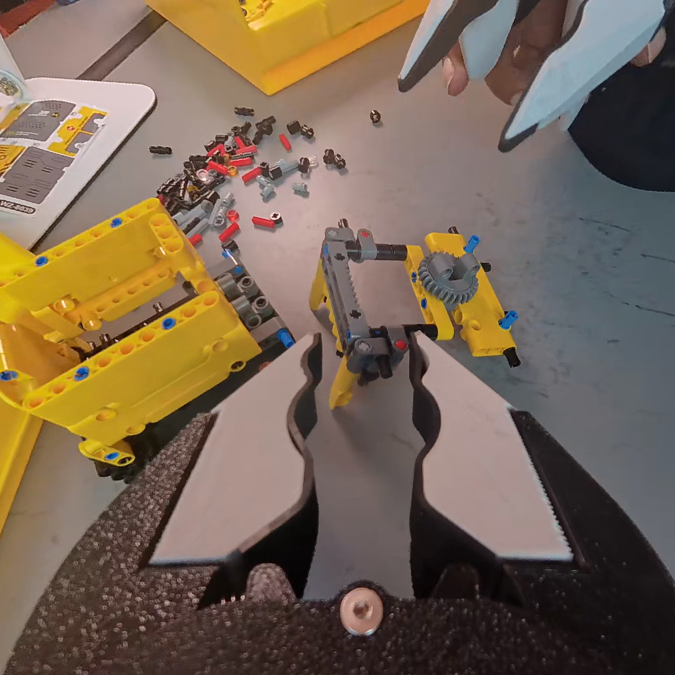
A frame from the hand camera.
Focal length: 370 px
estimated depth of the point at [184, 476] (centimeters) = 7.7
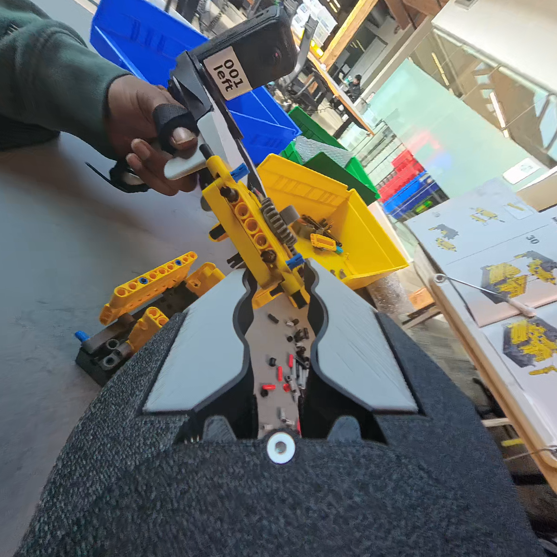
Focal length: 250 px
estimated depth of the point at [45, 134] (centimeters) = 26.2
